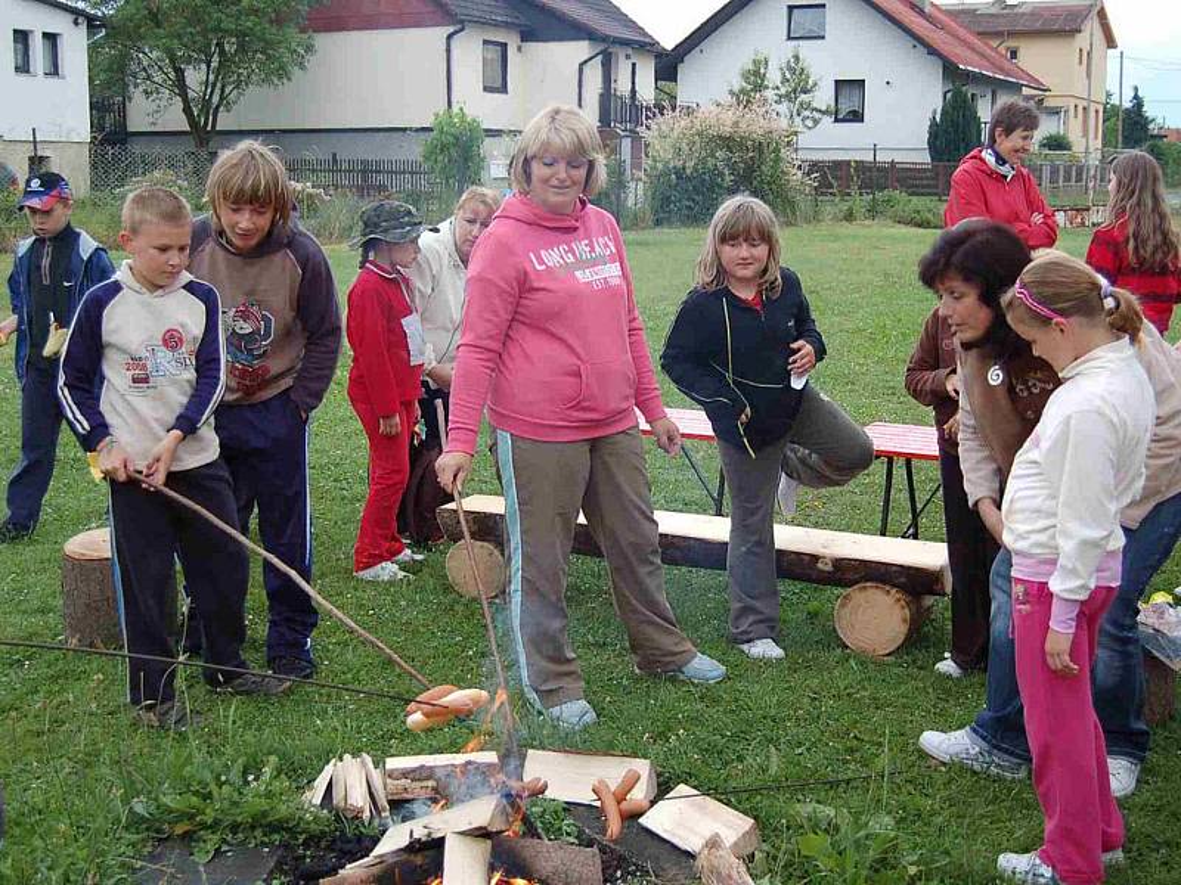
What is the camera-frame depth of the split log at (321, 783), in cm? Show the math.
Edge pixels: (332, 758), (325, 808)
True size parallel to the image plane ~ 14.7 cm
Size in the image = sqrt((332 - 325)**2 + (808 - 758)**2) = 50 px
Focal length ~ 1340 px
Depth = focal length * true size / size in the image = 1340 * 14.7 / 50 = 394.0 cm
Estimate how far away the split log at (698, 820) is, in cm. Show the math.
Edge pixels: (655, 803), (753, 852)
True size parallel to the image plane ~ 30.7 cm
Size in the image = sqrt((753 - 655)**2 + (852 - 803)**2) = 110 px
Depth = focal length * true size / size in the image = 1340 * 30.7 / 110 = 374.0 cm
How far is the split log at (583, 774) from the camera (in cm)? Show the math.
Edge pixels: (523, 774), (656, 784)
True size parallel to the image plane ~ 40.4 cm
Size in the image = sqrt((656 - 523)**2 + (784 - 774)**2) = 133 px
Depth = focal length * true size / size in the image = 1340 * 40.4 / 133 = 407.0 cm
